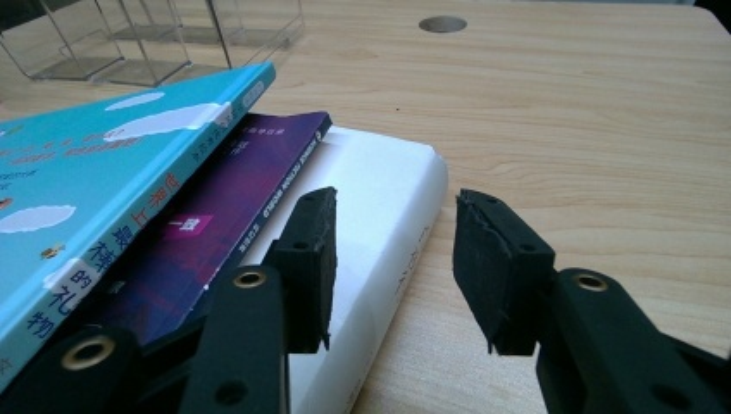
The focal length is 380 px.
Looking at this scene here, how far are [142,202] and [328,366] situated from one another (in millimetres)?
79

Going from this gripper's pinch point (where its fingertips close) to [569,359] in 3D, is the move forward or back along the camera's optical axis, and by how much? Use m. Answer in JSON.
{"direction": "back", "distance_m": 0.046}

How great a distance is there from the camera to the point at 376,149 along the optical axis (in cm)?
17.9

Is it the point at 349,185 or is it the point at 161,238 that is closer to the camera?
the point at 161,238

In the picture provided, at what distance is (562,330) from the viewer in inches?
2.57

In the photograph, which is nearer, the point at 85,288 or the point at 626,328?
the point at 626,328

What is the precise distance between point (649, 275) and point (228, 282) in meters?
0.181

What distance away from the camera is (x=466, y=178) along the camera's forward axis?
0.219 m

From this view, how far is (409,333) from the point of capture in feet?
0.503

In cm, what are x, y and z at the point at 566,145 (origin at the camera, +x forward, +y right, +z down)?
(23.4, 12.7, -3.8)

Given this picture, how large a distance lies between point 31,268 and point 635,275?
0.730ft

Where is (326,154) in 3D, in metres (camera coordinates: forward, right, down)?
(0.178, -0.018, -0.025)

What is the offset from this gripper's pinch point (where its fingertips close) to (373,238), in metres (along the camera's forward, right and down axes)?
(0.030, -0.006, 0.006)

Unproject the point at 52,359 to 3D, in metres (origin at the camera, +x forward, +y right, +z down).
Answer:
(0.052, -0.044, 0.021)

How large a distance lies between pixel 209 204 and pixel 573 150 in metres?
0.210

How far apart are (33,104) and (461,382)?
407 mm

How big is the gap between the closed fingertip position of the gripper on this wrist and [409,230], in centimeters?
4.1

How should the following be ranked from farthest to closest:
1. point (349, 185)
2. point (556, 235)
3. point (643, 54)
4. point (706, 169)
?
point (643, 54) > point (706, 169) > point (556, 235) > point (349, 185)

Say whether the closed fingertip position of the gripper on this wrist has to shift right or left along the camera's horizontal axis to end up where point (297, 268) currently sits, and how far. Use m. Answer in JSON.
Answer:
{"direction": "left", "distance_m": 0.022}

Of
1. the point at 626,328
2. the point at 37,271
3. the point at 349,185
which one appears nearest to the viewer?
the point at 626,328

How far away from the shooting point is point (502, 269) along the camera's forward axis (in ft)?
0.250

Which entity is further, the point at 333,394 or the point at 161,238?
the point at 161,238

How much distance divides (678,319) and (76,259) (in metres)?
0.213

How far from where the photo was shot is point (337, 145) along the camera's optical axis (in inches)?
7.19

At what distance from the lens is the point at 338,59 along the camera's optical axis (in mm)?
348

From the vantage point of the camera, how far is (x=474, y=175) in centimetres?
22.0

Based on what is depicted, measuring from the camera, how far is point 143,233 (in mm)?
140
